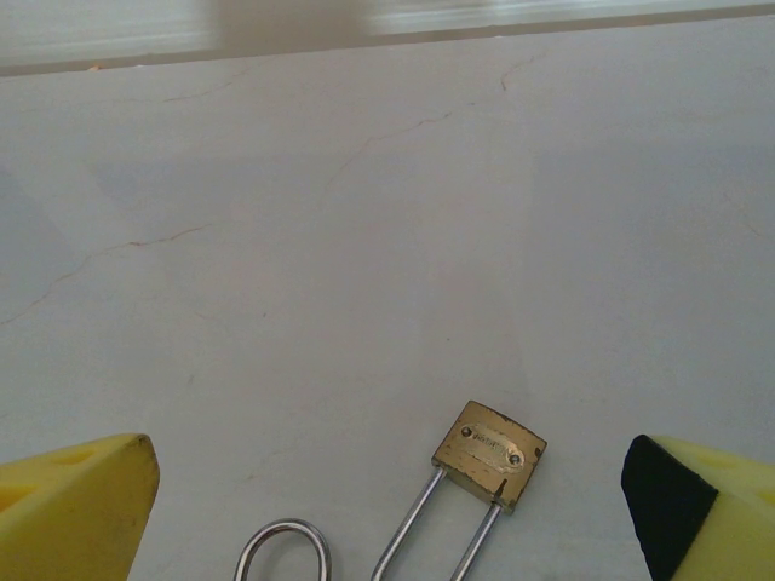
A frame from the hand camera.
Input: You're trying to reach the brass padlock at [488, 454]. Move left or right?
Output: In the photo, the brass padlock at [488, 454] is found to the right of the gripper.
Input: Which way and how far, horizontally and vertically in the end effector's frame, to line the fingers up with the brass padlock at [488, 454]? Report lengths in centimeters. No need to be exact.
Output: To center the brass padlock at [488, 454] on the tool axis, the gripper moves 3 centimeters to the right and 5 centimeters down.
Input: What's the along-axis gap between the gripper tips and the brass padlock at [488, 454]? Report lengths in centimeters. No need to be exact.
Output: Projected onto the approach axis, the distance from the fingertips to the brass padlock at [488, 454] comes to 5 centimeters.
